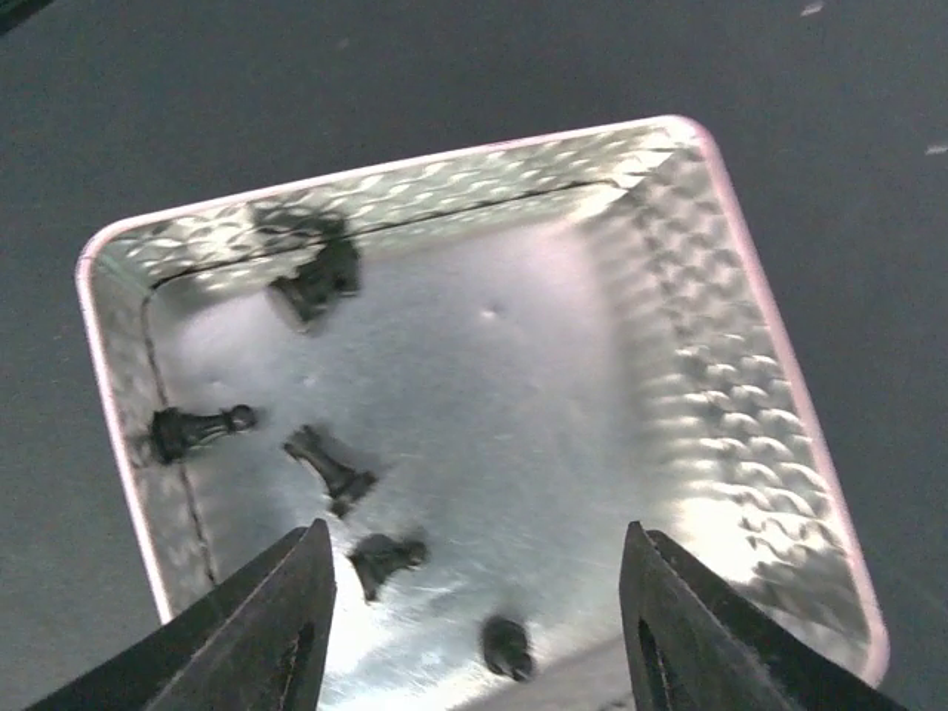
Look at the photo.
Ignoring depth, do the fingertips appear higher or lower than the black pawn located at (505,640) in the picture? higher
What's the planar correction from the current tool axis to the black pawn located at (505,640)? right: 0.8 cm, down: 8.3 cm
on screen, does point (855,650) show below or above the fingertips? below
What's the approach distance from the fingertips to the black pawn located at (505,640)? 5.1 cm
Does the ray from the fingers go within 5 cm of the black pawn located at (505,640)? no
